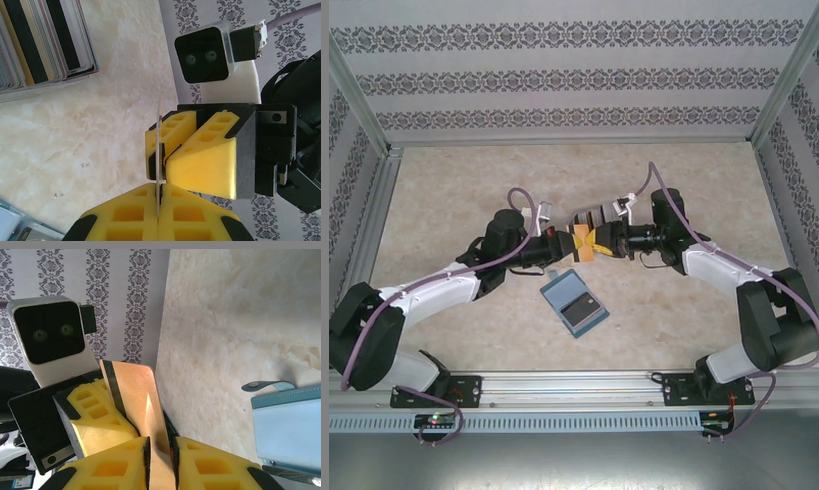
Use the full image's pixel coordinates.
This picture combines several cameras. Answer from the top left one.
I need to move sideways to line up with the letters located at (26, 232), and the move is 126 mm left.
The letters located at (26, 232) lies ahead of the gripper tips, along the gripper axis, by 51 mm.
